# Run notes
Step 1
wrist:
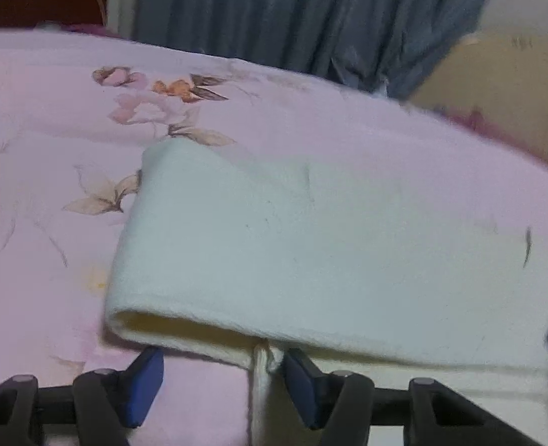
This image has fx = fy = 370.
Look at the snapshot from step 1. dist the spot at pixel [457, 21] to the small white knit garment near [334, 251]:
1477 mm
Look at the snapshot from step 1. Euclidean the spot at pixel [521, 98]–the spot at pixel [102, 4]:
1835 mm
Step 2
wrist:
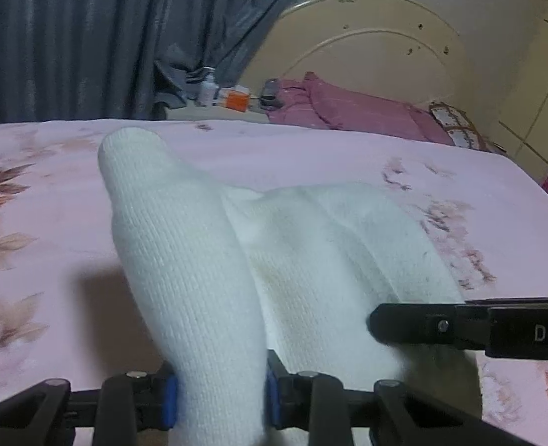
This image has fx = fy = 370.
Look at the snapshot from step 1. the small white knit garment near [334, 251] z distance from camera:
210 mm
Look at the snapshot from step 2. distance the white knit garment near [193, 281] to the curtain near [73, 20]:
1397 mm
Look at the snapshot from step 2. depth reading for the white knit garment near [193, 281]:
134 mm
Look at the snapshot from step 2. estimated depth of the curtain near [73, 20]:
1078 mm
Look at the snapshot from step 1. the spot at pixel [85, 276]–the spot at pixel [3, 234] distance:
59 mm
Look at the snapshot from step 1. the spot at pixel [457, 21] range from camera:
1201 mm
